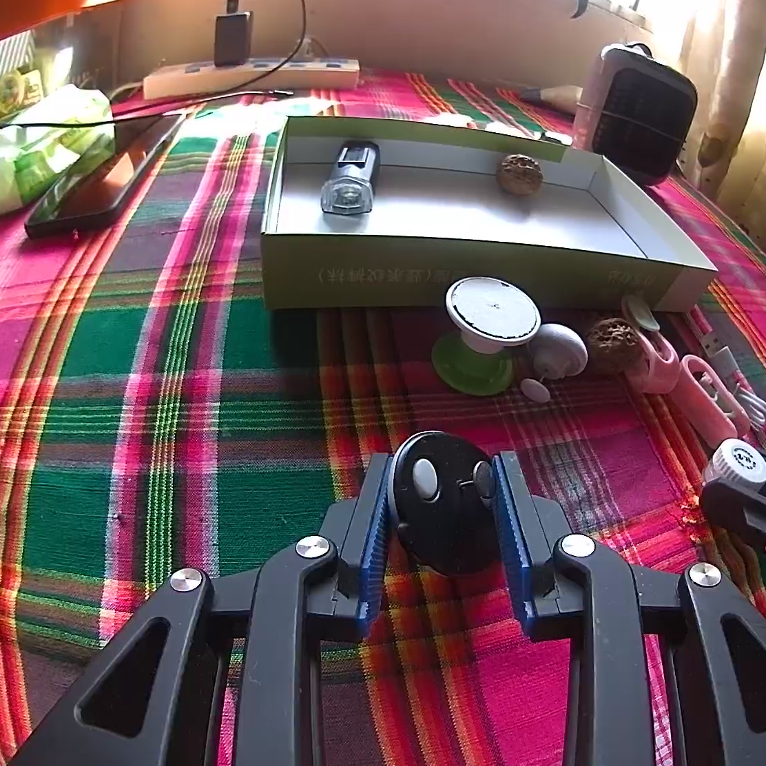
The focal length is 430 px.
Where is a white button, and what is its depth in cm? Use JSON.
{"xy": [426, 481], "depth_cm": 10.3}
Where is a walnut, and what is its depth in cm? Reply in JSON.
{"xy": [517, 173], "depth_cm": 25.8}
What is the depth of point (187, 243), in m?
0.18
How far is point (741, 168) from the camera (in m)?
0.70
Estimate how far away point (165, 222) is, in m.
0.19
